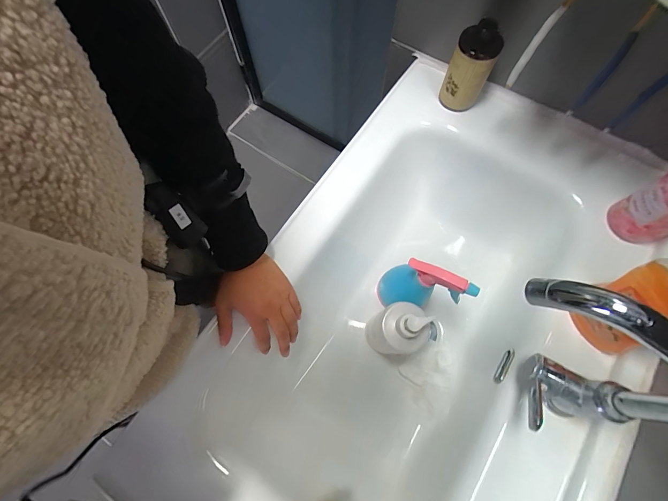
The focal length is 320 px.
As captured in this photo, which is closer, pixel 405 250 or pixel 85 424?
pixel 85 424

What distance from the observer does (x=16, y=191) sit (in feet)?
0.48

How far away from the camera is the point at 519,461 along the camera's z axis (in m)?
0.41

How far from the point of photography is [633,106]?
0.44m

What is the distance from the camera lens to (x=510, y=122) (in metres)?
0.54

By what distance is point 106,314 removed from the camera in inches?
6.85

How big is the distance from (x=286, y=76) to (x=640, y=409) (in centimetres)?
130.3

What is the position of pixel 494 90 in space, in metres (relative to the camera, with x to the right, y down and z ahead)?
(0.279, -0.278, 0.559)

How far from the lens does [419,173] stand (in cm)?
59.5

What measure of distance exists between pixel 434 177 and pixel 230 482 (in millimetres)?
556

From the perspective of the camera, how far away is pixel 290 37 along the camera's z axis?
105.6cm

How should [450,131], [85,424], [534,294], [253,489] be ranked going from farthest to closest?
[450,131]
[253,489]
[534,294]
[85,424]

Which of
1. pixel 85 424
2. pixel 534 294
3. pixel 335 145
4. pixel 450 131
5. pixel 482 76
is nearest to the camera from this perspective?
pixel 85 424

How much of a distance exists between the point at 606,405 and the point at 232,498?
0.42m

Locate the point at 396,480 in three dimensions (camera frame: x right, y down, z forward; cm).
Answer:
(8.5, 31.1, 43.4)

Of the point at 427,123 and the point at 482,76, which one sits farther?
the point at 427,123

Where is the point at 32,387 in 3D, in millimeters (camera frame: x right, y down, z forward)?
(-144, 66, 154)

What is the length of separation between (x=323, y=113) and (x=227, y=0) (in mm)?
477

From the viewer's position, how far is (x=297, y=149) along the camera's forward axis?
5.098 ft

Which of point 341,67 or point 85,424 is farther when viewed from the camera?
point 341,67

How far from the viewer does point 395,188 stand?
617mm

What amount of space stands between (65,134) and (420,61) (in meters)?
0.60

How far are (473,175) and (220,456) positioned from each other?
57.9 cm
